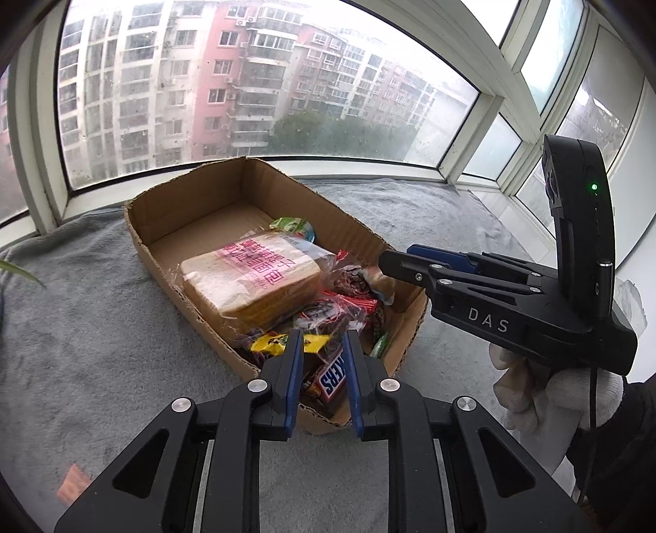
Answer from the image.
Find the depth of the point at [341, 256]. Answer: The distance between the lens and the point at [341, 256] is 26.1 cm.
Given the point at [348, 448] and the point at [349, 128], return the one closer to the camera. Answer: Checking the point at [348, 448] against the point at [349, 128], the one with less depth is the point at [348, 448].
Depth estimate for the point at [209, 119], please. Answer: The camera sees the point at [209, 119] at a depth of 26.5 cm.
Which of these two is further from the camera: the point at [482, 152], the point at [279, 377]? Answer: Checking the point at [482, 152] against the point at [279, 377], the farther from the camera turns out to be the point at [482, 152].
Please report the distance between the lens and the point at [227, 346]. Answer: In this image, the depth of the point at [227, 346] is roughly 13.2 cm.
